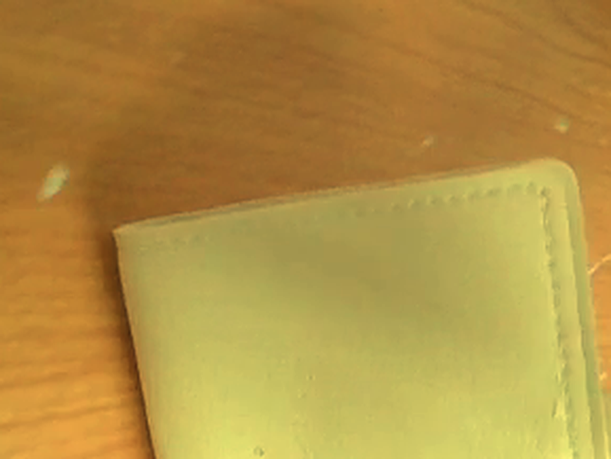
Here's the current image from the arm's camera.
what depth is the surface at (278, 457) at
141 mm
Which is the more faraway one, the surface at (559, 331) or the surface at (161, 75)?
the surface at (161, 75)
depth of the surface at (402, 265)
132 mm
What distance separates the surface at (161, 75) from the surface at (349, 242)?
50 mm
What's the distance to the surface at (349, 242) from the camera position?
133 mm
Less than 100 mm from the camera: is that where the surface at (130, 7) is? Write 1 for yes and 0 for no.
0
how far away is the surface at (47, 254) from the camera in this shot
138 mm
